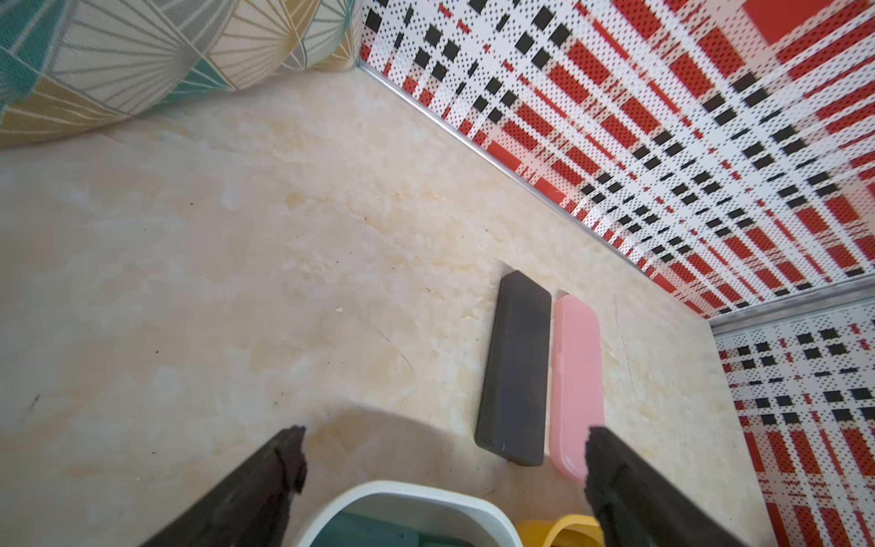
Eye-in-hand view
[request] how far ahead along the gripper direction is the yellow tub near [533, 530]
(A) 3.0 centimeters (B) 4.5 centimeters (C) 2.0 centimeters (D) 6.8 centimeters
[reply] (D) 6.8 centimeters
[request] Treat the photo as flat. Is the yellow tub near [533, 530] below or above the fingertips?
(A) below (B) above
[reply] (A) below
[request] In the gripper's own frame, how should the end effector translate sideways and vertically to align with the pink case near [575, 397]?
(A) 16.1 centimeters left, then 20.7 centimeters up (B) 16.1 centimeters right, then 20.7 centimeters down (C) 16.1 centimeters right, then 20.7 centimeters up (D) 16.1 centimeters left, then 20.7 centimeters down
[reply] (B) 16.1 centimeters right, then 20.7 centimeters down
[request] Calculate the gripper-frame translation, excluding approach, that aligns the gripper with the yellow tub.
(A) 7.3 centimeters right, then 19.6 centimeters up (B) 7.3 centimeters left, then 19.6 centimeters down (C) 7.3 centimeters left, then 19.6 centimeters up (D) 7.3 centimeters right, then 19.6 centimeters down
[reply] (D) 7.3 centimeters right, then 19.6 centimeters down
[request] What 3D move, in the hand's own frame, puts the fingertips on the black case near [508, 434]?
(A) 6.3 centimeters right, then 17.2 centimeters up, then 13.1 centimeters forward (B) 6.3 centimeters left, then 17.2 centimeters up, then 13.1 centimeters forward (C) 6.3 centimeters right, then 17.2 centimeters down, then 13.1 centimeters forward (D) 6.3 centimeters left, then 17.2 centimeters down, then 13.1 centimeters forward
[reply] (C) 6.3 centimeters right, then 17.2 centimeters down, then 13.1 centimeters forward
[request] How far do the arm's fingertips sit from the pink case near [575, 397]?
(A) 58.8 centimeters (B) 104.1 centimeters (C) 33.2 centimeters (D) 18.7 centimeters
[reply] (C) 33.2 centimeters
